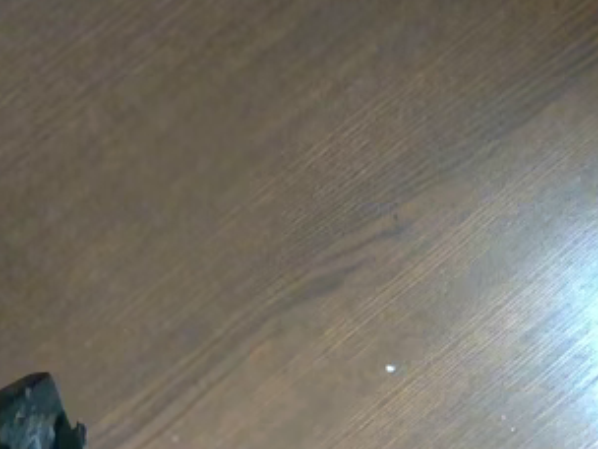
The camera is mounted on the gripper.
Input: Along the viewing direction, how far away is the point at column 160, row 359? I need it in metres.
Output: approximately 0.387m
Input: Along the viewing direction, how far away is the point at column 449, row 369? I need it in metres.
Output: approximately 0.386m
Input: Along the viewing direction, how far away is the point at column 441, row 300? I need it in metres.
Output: approximately 0.382m
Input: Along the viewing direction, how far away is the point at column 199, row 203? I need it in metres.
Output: approximately 0.378m
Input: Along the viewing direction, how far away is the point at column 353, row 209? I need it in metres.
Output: approximately 0.377m
